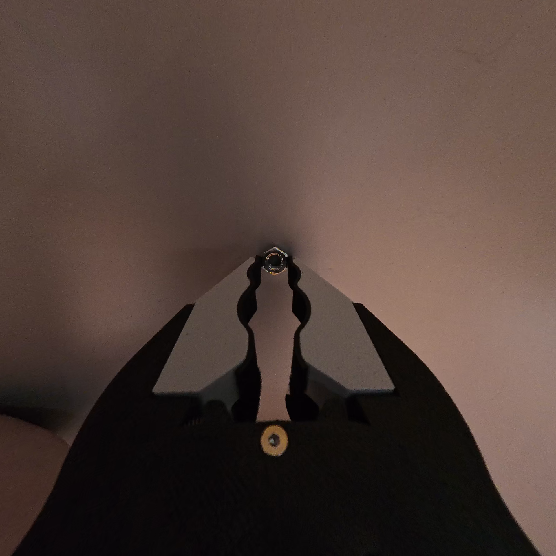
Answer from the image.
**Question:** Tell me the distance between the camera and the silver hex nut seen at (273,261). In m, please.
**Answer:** 0.152m

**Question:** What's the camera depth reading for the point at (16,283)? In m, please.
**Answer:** 0.172m

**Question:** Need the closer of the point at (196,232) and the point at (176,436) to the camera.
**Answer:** the point at (176,436)

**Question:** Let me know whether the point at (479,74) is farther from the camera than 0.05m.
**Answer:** yes

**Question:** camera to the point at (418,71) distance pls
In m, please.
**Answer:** 0.121m

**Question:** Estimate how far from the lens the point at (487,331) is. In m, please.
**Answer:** 0.164m

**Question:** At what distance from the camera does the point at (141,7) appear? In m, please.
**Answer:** 0.118m

